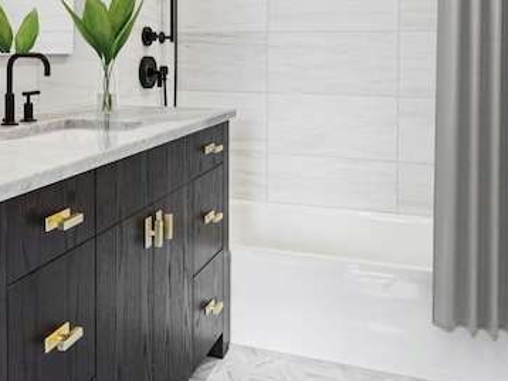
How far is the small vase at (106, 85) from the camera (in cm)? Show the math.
Edge pixels: (109, 62), (105, 116)
Actual span ≈ 20.7 cm
Span in pixels = √((109 − 105)² + (116 − 62)²) = 54 px
Focal length ≈ 700 px
Distance from the camera = focal length × actual span / span in pixels = 700 × 20.7 / 54 = 268.3 cm
